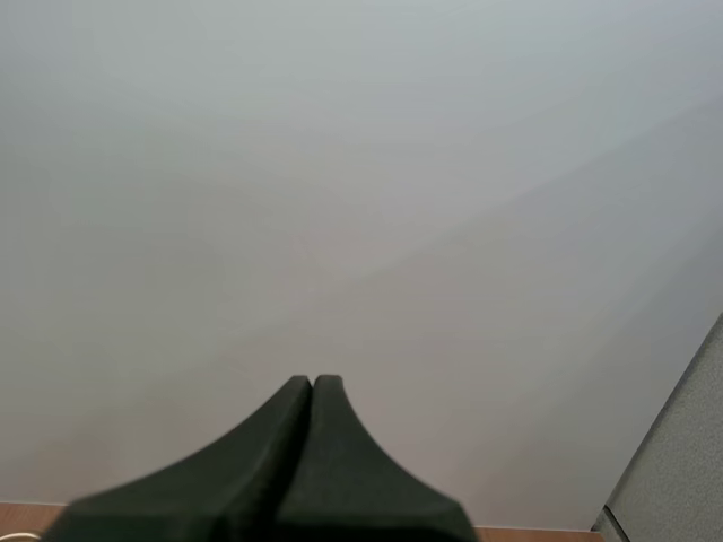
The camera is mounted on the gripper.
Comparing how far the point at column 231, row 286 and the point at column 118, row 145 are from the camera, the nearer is the point at column 118, row 145.
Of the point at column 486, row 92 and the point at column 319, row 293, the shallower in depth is the point at column 486, row 92.
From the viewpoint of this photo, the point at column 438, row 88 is 0.325m away.
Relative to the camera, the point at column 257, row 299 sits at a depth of 0.408m.
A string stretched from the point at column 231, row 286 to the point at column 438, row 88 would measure 0.244m.
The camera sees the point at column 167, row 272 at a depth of 0.392m.
